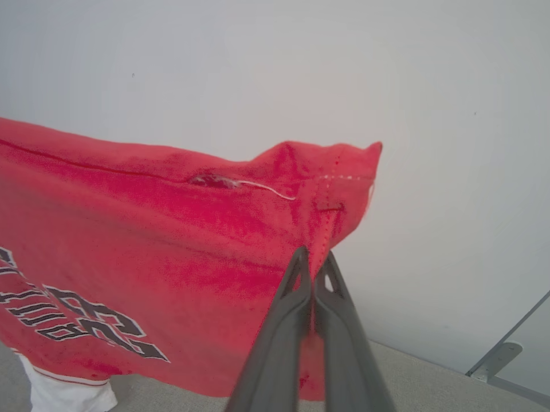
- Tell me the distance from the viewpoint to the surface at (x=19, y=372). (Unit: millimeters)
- It's roughly 431 millimeters from the lens.
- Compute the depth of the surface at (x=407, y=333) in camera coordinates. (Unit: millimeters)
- 590 millimeters or so.
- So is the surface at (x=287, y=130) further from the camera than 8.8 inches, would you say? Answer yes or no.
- yes
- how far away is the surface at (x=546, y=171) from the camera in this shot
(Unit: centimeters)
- It's roughly 32.8 centimeters from the lens.
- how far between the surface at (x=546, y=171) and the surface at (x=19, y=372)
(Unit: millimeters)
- About 784 millimeters apart.
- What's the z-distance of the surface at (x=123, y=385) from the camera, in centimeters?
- It's 41.2 centimeters away.
